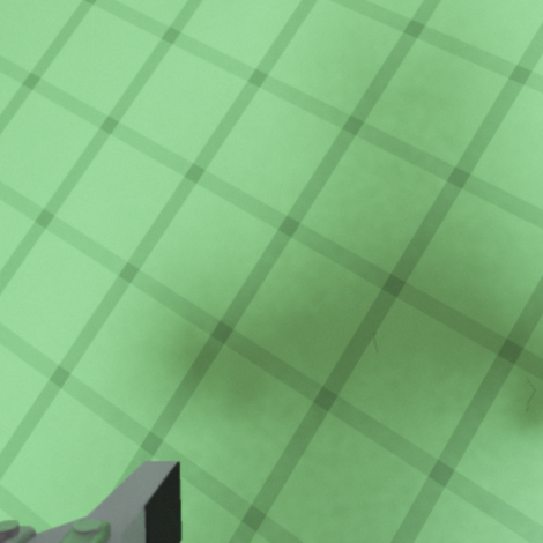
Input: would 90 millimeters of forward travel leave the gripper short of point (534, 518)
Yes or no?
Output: No
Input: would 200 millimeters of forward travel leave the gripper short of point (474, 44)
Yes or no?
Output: No
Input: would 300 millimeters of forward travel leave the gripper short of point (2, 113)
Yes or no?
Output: No
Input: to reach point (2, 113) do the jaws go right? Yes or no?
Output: No
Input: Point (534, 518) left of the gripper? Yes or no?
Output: No
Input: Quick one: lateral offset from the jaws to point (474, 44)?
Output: 1.6 inches right
